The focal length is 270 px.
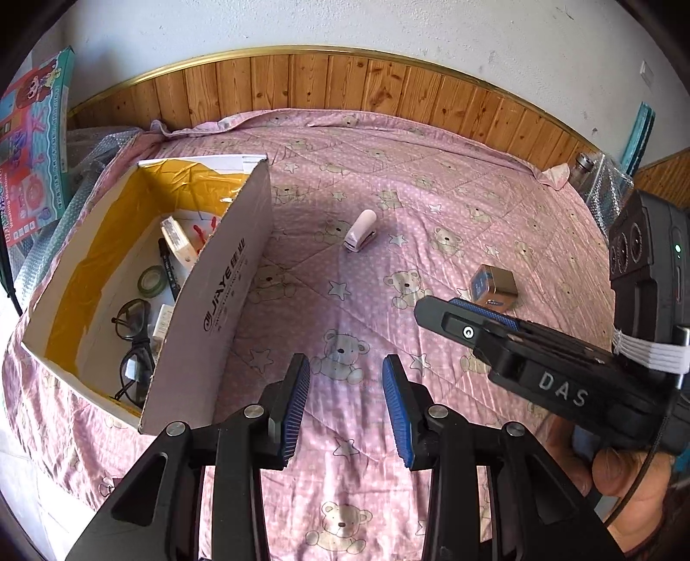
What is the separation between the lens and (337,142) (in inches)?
21.21

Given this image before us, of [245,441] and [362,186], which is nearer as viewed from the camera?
[245,441]

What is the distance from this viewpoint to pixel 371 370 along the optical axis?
0.277 meters

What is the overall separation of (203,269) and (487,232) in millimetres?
457

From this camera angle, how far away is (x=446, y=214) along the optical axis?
0.443 meters

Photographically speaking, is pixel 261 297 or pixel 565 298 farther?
pixel 565 298

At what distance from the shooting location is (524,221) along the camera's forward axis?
1.571 feet

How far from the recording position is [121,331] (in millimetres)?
242

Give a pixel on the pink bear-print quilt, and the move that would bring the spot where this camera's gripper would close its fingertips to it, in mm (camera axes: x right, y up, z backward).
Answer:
(345, 496), offset (1, -158, -66)

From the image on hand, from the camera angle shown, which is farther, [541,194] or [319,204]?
[541,194]

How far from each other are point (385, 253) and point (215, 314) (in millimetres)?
245

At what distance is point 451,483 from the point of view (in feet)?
0.159

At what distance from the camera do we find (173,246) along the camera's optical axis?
0.905 feet

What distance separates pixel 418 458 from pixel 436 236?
393mm

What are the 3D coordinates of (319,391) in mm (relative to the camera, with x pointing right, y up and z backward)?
(-26, -102, -259)

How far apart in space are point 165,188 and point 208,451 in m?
0.402

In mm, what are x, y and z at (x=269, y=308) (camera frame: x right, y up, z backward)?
(-90, -19, -306)

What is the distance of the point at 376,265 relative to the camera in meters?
0.359
